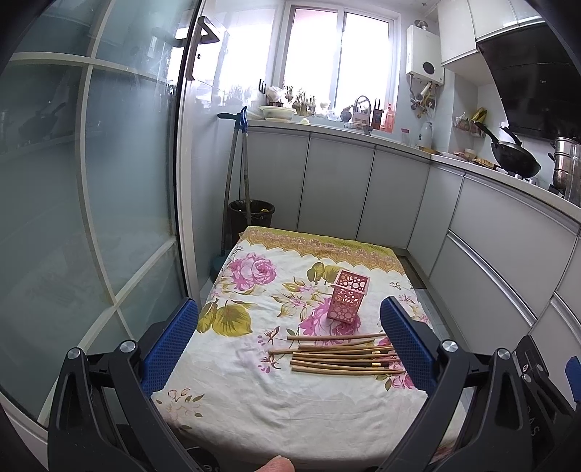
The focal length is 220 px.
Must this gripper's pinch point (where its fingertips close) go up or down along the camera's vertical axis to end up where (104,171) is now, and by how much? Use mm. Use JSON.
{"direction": "up", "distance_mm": 130}

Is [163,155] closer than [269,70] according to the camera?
Yes

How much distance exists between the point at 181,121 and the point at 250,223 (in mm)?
652

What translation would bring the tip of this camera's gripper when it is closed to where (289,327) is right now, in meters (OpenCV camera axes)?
(-0.003, 0.164, 0.338)

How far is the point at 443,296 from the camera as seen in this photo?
36.58 inches

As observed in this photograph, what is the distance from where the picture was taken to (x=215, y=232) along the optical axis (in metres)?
1.074

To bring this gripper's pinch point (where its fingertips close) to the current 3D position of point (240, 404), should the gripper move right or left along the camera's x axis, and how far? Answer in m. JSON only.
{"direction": "left", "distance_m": 0.081}

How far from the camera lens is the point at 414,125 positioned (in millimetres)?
1528

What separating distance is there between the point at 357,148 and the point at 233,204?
0.799 metres

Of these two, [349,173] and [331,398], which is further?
[349,173]

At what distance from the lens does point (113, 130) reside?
8.84 inches

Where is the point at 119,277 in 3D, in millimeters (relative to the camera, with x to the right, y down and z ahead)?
(-288, 66, 291)

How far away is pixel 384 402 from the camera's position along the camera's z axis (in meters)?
0.298

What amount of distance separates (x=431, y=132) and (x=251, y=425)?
2077mm

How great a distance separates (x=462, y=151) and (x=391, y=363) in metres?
1.739

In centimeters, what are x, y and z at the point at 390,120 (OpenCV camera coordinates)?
(84.4, -99.4, 158.4)

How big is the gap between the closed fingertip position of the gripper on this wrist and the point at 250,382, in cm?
30.1

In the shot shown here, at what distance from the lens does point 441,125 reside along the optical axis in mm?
1369

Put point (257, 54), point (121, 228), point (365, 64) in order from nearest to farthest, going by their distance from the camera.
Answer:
point (121, 228)
point (257, 54)
point (365, 64)

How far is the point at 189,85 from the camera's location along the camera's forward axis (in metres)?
0.384

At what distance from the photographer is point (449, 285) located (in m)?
0.906

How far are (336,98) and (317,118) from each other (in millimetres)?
290

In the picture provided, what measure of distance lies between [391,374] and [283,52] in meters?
2.260

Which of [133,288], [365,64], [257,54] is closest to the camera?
[133,288]

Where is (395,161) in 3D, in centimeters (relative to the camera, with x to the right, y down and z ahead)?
(64.5, -47.0, 121.8)

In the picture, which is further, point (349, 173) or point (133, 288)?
point (349, 173)

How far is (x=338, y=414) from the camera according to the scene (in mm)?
281
